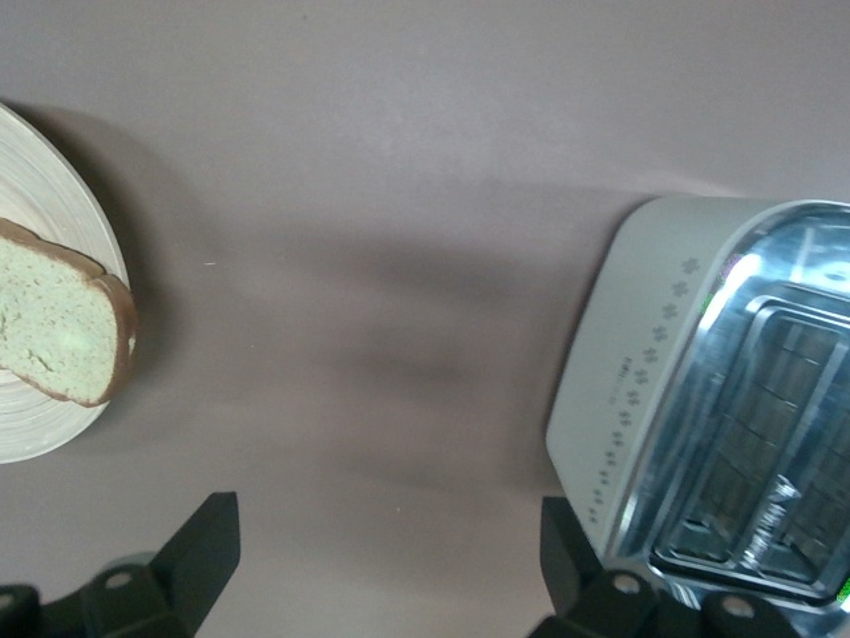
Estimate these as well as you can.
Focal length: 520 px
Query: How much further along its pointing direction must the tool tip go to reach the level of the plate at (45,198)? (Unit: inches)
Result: 9.6 in
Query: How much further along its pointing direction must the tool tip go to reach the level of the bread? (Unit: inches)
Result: 9.3 in
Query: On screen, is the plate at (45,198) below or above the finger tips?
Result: above
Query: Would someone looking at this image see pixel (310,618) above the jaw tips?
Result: no
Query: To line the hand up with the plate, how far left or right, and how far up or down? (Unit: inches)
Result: 11.0 in to the left, 5.0 in up
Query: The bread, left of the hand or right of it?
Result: left
